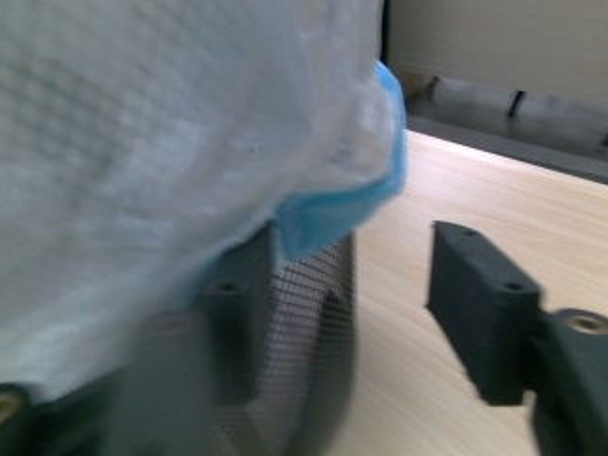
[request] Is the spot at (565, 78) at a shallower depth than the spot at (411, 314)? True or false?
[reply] false
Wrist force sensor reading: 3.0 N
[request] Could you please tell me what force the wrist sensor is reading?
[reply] 3.0 N
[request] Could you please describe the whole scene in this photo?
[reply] A close-up view shows dark gripper fingers near a dark mesh container on a light wood-grain surface. A translucent whitish plastic sheet or bag with a blue edge hangs over the container and fills much of the left side. A grey area with dark details is visible in the background at the upper right.
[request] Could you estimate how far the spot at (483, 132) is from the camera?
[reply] about 1715 mm
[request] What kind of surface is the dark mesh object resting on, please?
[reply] A light wood-grain surface
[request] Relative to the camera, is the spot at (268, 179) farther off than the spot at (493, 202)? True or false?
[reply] false
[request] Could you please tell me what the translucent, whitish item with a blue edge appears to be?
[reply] A plastic bag or liner
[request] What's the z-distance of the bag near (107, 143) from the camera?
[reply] about 79 mm
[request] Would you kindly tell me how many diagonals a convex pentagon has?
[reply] A convex pentagon has five diagonals.
